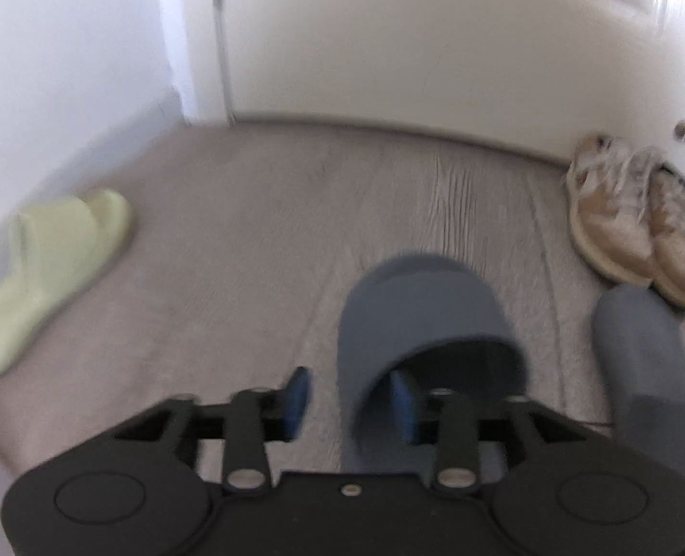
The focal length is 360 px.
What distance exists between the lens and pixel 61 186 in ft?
1.155

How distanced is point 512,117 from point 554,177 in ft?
0.339

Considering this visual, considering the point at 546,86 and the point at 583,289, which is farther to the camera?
the point at 546,86

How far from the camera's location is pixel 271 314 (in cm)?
26.3

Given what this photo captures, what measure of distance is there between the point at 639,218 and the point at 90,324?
1.756 ft

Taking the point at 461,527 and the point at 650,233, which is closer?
the point at 461,527

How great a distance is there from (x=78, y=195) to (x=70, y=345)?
0.264 meters

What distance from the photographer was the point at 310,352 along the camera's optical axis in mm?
240

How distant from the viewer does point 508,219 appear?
356 millimetres

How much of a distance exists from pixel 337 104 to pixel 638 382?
0.495 metres

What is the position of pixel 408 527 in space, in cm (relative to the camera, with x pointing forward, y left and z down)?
(4.6, -1.0, 4.0)

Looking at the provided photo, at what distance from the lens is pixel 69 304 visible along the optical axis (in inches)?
10.37

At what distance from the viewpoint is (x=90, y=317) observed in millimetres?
254

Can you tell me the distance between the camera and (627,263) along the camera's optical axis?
0.260 m

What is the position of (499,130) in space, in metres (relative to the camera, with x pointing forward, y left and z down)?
(0.441, -0.219, -0.209)

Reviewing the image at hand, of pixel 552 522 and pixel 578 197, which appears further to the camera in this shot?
pixel 578 197

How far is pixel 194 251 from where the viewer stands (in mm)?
315
